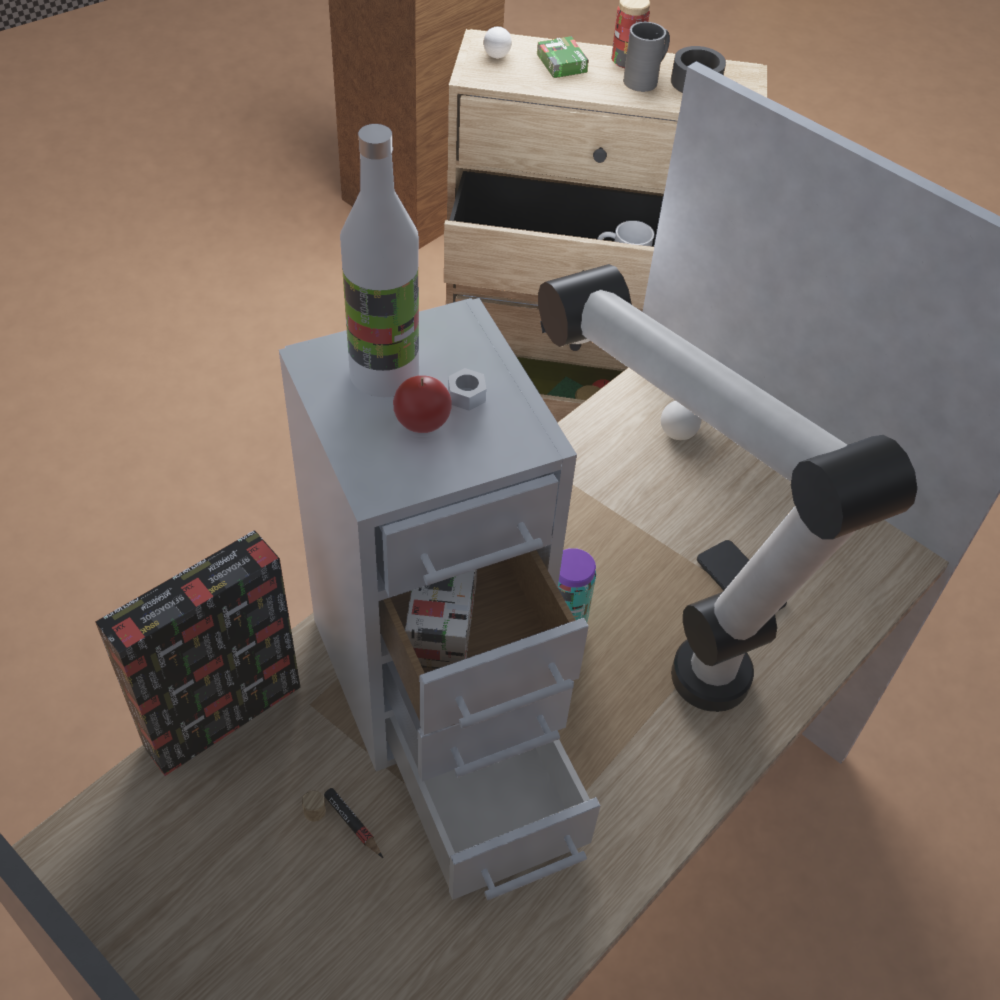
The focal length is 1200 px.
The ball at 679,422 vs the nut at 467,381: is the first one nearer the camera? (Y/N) N
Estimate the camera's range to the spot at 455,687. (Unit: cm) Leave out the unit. 127
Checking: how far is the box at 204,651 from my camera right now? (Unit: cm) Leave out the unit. 146
